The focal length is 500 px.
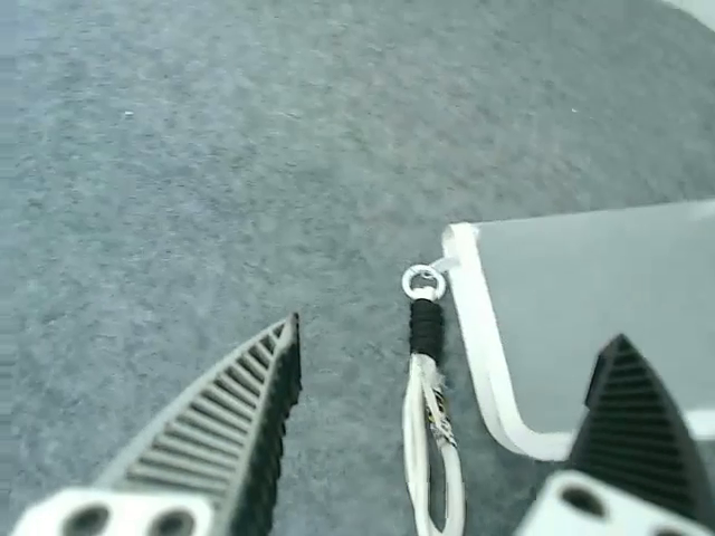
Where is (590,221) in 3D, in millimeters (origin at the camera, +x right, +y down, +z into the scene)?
(141, -29, 306)

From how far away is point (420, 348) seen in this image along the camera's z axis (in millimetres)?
258

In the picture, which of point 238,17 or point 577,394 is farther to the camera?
point 238,17

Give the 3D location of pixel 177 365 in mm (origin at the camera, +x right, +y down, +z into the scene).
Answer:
(-91, 48, 254)

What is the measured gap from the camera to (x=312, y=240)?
288 millimetres

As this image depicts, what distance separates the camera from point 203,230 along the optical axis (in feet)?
0.94

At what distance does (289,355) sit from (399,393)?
150mm

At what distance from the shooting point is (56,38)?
0.34 metres

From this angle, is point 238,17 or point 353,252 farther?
point 238,17

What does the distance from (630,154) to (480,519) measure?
245 millimetres

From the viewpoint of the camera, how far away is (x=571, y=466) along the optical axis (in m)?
0.09

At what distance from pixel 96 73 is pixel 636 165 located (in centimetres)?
35.5

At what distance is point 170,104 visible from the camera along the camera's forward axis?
0.32 metres

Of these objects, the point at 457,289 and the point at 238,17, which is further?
the point at 238,17

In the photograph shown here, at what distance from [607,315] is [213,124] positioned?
260 mm

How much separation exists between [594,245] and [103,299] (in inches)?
10.94

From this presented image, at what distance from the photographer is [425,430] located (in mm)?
247

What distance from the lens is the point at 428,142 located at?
322 millimetres

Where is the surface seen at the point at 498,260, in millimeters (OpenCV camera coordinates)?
(82, -5, 291)

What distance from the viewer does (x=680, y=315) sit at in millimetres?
284

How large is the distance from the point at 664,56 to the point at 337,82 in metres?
0.24
